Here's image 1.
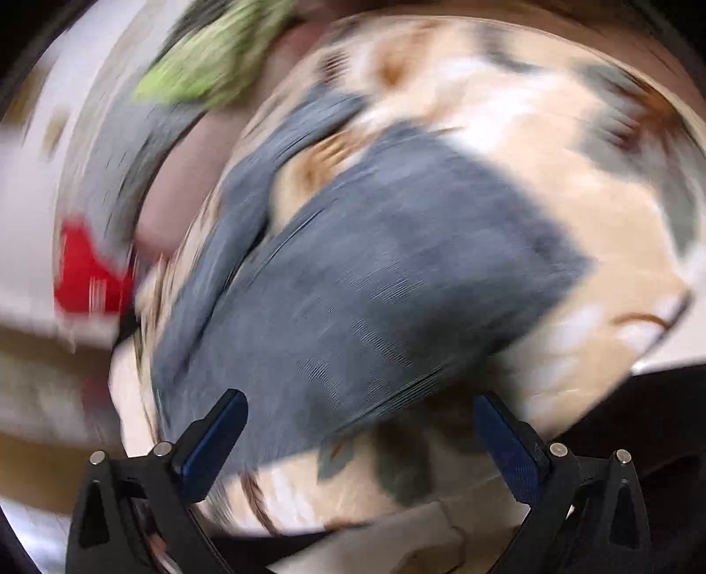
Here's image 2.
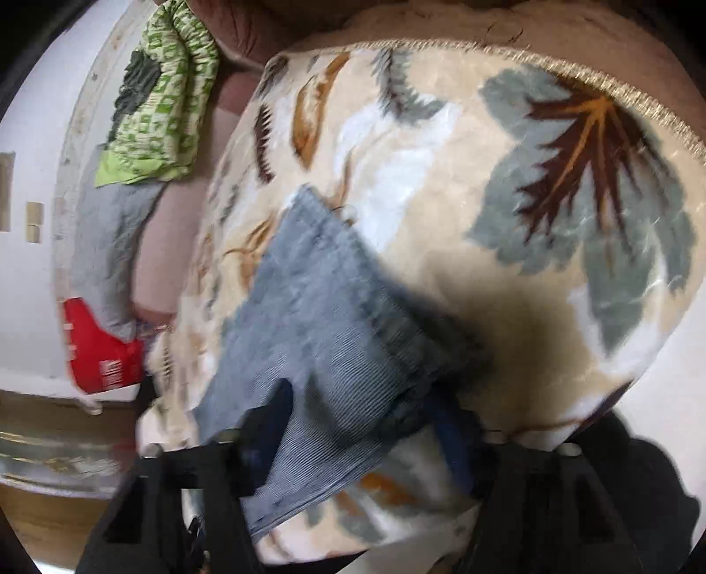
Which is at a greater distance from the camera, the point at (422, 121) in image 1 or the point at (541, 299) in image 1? The point at (422, 121) in image 1 lies farther out.
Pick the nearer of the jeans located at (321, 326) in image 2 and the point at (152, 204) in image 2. It looks like the jeans located at (321, 326) in image 2 is nearer.
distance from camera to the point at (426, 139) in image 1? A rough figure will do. Around 159mm.
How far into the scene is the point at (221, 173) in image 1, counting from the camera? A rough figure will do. Estimated at 575mm.
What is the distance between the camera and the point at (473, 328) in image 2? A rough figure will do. 124mm or so.
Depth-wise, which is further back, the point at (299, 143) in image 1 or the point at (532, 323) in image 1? The point at (299, 143) in image 1 is the farther one.
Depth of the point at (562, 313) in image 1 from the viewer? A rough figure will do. I'd say 100mm.
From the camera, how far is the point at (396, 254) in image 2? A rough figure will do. It's roughly 157mm from the lens.
